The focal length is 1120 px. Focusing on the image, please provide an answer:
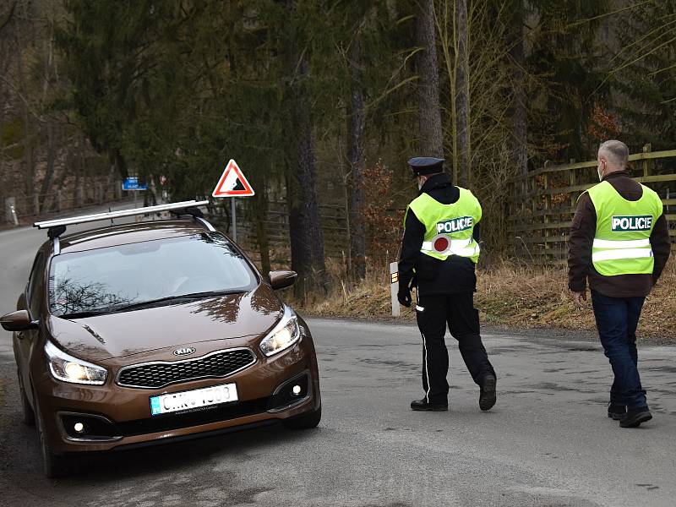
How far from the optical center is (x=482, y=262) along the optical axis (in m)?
22.3

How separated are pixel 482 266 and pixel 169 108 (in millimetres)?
7816

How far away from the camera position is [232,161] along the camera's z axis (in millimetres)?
21516

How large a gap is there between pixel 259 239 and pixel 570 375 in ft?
60.6

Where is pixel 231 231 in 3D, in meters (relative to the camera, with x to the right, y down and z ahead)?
(-3.30, -0.69, 34.50)

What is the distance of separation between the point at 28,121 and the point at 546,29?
111 feet

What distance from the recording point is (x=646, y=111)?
1268 inches

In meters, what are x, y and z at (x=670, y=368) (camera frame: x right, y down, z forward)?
(2.96, 1.03, 9.97)

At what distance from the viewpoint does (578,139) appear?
2980cm

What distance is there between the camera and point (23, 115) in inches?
2124

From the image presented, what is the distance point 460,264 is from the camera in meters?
8.00

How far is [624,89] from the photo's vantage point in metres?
29.2

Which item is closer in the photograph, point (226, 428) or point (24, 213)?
point (226, 428)

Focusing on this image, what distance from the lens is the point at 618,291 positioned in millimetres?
7254

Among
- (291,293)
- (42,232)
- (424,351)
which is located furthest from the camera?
(42,232)

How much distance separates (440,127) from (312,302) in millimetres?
4510

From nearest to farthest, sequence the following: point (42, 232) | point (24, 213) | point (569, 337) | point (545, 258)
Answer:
point (569, 337) < point (545, 258) < point (42, 232) < point (24, 213)

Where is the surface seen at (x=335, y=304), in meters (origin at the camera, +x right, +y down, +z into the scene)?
(-0.06, 0.96, 20.92)

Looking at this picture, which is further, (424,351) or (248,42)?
(248,42)

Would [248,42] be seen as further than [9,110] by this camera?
No

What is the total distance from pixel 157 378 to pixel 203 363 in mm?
287

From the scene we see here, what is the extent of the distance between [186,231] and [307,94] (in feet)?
49.6

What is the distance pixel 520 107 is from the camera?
94.7ft
